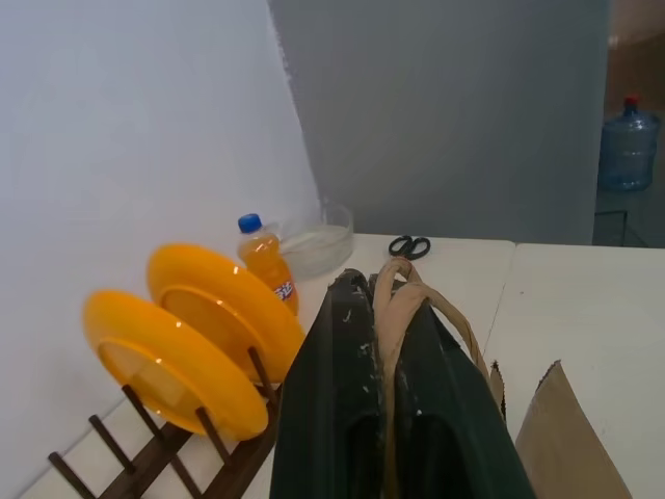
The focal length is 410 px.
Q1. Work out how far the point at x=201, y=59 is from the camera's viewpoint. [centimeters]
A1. 56.6 cm

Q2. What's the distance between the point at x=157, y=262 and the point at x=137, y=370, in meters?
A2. 0.094 m

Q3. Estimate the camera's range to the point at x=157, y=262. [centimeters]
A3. 36.3 cm

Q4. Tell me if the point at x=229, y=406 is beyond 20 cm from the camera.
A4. yes

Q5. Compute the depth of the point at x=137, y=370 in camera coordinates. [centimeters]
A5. 34.4 cm

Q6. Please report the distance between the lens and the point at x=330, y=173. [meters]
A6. 0.771 m

